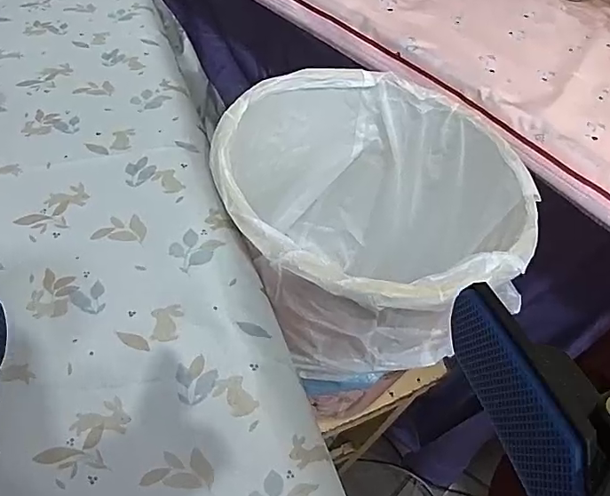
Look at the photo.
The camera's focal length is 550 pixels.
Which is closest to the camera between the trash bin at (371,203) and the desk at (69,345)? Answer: desk
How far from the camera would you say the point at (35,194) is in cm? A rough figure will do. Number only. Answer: 33
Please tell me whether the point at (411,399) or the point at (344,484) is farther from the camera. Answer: point at (344,484)
